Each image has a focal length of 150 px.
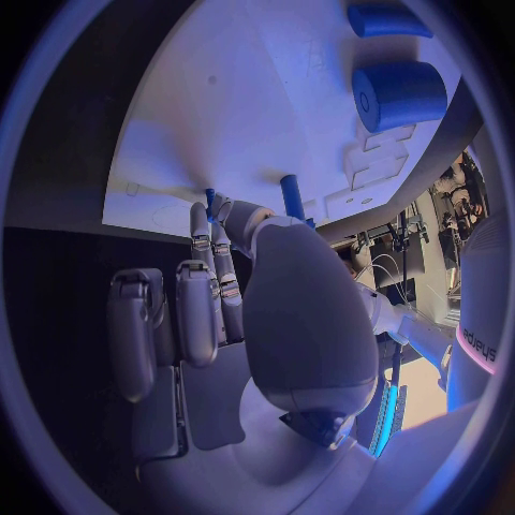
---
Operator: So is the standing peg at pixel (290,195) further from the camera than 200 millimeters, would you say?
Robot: no
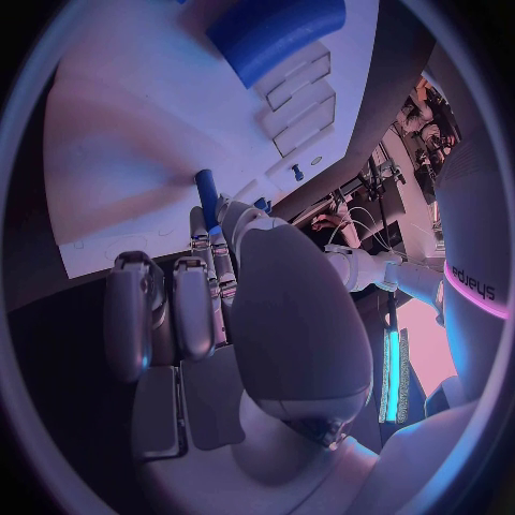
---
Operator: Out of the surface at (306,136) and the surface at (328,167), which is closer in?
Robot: the surface at (306,136)
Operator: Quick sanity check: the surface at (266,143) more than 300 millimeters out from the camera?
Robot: no
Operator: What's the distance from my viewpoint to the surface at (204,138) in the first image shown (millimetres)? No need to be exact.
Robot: 82 millimeters
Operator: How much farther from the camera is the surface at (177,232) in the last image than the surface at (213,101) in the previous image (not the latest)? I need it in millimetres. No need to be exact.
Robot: 145 millimeters
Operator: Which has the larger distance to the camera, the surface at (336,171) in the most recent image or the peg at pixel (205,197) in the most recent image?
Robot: the surface at (336,171) in the most recent image
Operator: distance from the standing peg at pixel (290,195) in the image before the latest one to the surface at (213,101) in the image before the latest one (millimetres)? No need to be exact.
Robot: 88 millimeters
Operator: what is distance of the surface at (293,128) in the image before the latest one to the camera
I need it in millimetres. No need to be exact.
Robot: 86 millimeters
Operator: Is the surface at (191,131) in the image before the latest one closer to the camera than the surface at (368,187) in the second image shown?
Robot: yes
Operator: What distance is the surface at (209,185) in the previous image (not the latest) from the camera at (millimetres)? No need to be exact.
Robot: 129 millimeters
